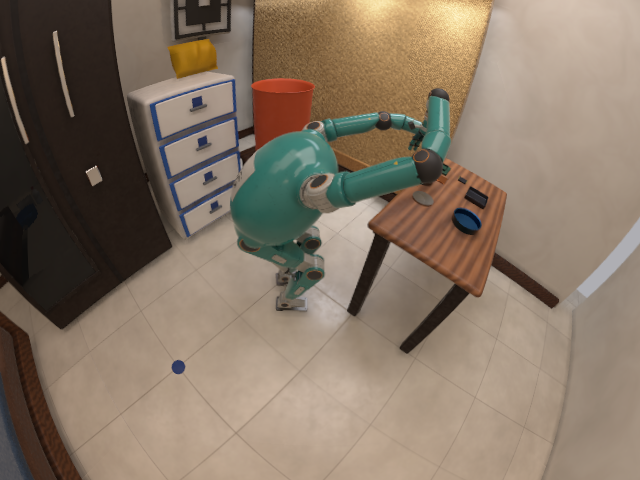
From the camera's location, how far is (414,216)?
1.099 meters

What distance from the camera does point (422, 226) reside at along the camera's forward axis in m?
1.059

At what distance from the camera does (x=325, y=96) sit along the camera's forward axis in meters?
2.063

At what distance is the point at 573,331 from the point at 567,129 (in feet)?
5.844

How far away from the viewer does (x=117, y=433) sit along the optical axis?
0.860 m

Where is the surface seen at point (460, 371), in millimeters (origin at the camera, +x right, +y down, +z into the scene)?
(894, 837, 1355)

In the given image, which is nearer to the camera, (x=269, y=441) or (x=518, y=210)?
(x=269, y=441)

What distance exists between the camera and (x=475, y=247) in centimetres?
100.7

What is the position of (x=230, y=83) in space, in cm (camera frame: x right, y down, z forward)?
(-57.0, -99.6, 139.4)

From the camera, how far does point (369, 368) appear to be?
1366 mm

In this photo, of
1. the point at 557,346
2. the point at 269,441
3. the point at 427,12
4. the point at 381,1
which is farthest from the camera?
the point at 557,346

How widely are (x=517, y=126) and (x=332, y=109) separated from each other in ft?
4.987

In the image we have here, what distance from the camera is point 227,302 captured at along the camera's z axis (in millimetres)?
1571

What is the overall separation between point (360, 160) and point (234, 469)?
2404 mm

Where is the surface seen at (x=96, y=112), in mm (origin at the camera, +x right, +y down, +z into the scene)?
(-1106, -631, 849)

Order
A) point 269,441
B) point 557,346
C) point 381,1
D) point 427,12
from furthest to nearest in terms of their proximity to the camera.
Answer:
point 557,346
point 381,1
point 427,12
point 269,441

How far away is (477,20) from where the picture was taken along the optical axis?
982 mm

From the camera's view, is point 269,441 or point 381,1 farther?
point 381,1

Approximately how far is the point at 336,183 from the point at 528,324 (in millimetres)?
2059

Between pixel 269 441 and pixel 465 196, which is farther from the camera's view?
pixel 465 196

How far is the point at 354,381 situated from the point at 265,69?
284.2 cm

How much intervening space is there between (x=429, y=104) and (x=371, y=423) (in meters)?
1.474

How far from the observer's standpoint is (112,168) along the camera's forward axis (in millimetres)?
1090
